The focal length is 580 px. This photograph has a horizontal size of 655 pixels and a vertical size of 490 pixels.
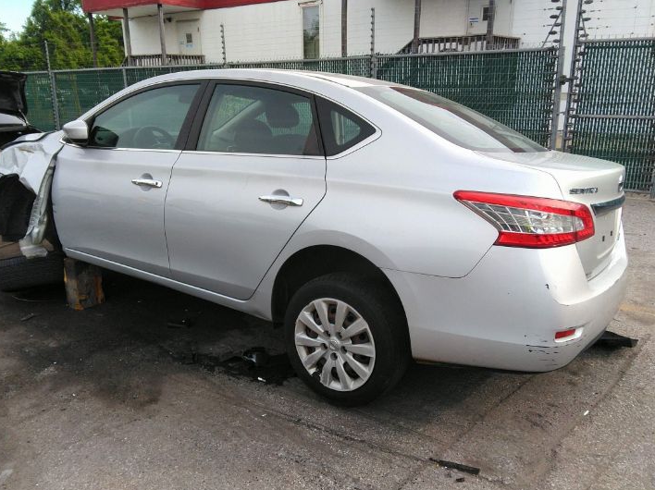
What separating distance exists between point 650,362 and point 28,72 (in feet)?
43.5

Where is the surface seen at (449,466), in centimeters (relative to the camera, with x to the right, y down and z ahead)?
(56, 102, 264)

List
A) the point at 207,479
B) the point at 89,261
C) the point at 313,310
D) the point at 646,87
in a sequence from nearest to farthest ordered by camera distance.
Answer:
the point at 207,479, the point at 313,310, the point at 89,261, the point at 646,87

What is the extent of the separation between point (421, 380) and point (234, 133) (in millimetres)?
1844

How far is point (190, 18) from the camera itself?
25.2 m

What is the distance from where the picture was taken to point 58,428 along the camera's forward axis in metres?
2.90

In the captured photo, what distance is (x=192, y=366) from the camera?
142 inches

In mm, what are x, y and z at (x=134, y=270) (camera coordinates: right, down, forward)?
(-1345, 178, 3985)

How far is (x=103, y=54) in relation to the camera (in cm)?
4242

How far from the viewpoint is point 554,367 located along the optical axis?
2603 mm

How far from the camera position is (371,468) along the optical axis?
2.62 metres

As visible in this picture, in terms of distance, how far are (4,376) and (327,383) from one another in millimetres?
2018

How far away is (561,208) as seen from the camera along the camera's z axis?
8.24 feet

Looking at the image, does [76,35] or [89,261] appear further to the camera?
[76,35]

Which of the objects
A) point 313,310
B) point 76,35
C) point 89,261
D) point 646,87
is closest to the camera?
point 313,310

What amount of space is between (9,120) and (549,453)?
7.15m

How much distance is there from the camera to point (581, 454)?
2.75m

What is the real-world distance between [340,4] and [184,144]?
19289mm

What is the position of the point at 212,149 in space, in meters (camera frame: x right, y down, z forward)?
(-0.70, -0.58, 3.49)

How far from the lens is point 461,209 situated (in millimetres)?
2562

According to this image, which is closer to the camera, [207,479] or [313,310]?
[207,479]

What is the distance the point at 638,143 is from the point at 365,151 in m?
6.97

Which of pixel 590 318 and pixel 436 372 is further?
pixel 436 372
